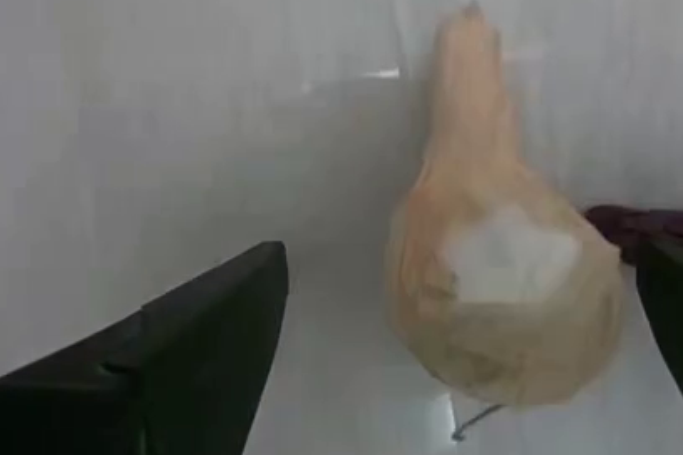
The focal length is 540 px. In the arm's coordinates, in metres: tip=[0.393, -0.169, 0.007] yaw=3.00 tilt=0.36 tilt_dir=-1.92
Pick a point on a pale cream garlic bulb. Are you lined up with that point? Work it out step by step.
Pale cream garlic bulb: at (506, 291)
Going straight down, the gripper lands at: (463, 263)
Offset right in the picture ≈ 0.002 m
Offset up in the picture ≈ 0.000 m
Picture right, in the arm's axes = (cos(yaw), sin(yaw)) = (cos(3.00), sin(3.00)) = (-0.990, 0.141)
Picture up, in the arm's axes = (-sin(yaw), cos(yaw)) = (-0.141, -0.990)
Move = offset right × picture right + offset up × picture up = 0.002 × (-0.990, 0.141) + 0.000 × (-0.141, -0.990) = (-0.002, 0.000) m
Goal = tip + move = (0.393, -0.169) + (-0.002, 0.000) = (0.391, -0.169) m
Distance to move = √((-0.002)² + 0.000²) = 0.002 m
Lined up (within 0.02 m)? 0.002 < 0.02, so yes
